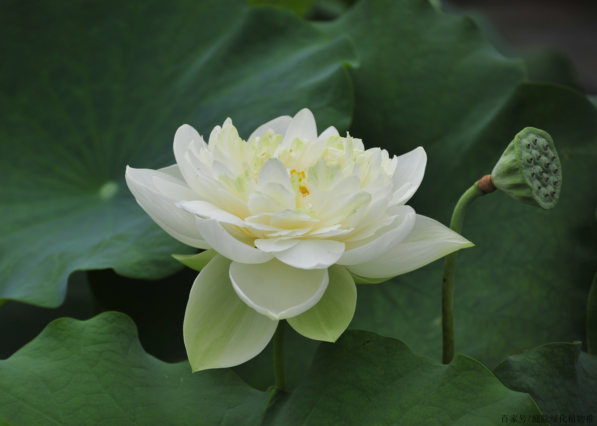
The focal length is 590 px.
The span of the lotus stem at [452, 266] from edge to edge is 7 millimeters.
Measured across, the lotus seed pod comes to 43 millimeters.
